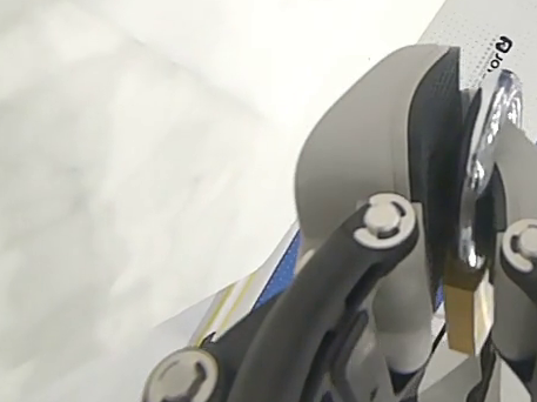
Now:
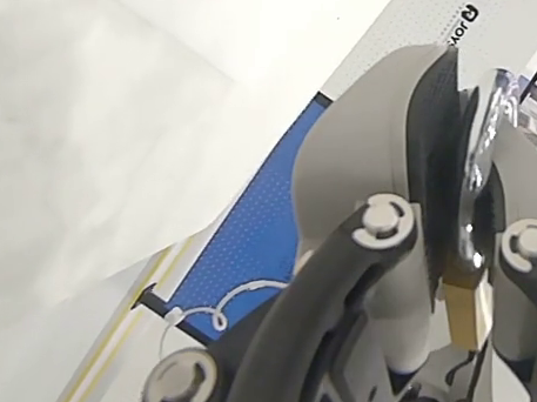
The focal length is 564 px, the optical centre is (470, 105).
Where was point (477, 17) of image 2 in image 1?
[511, 47]
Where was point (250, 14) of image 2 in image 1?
[279, 59]
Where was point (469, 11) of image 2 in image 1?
[503, 42]
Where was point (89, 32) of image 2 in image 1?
[130, 85]
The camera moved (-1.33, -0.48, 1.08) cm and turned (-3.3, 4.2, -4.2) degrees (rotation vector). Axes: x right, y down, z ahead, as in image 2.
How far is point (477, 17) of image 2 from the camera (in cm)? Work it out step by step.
Match in image 1: (511, 47)
Lens distortion: small
With the camera's turn undone = (511, 47) rotated by (3.3, -4.2, 4.2) degrees = (475, 16)
Disparity in x = 475 - 477 = -2 px, too small to triangulate
Depth ≈ 318.4 cm
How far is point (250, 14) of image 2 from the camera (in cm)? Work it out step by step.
Match in image 1: (279, 59)
Lens distortion: small
With the camera's turn undone = (279, 59) rotated by (3.3, -4.2, 4.2) degrees = (235, 8)
Disparity in x = 235 - 250 = -15 px
Pixels from centre = 235 - 470 = -235 px
Depth = (focal length · move right - pixels from centre · move ahead) / disparity = (564 · (-1.33) - (-235) · 1.08) / (-15) = (-750.12 - (-253.8)) / (-15) = -496.32 / (-15) = 33.1 cm
